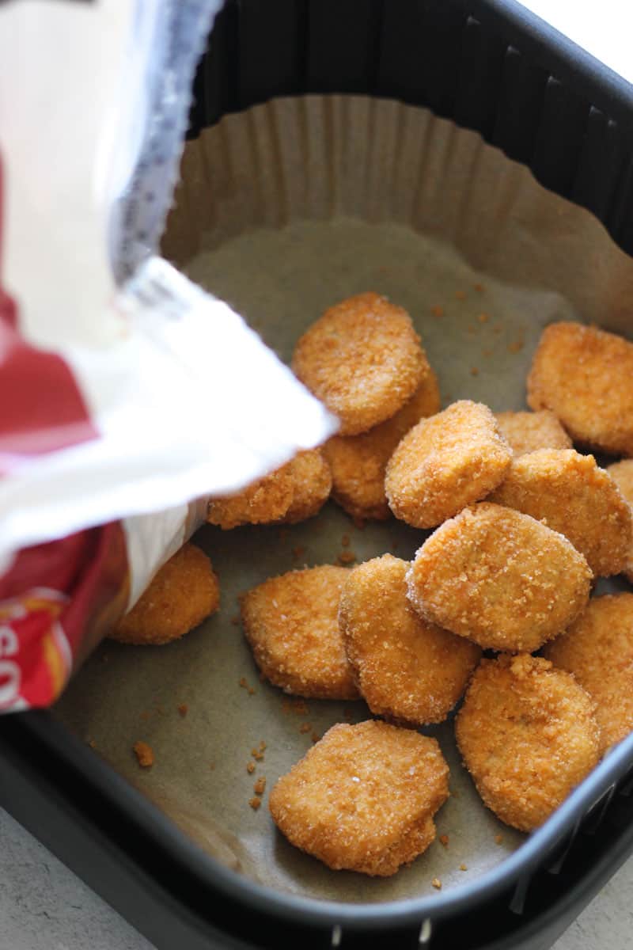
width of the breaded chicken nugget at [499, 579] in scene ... 3.8 centimetres
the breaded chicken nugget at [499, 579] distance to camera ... 48.9 centimetres
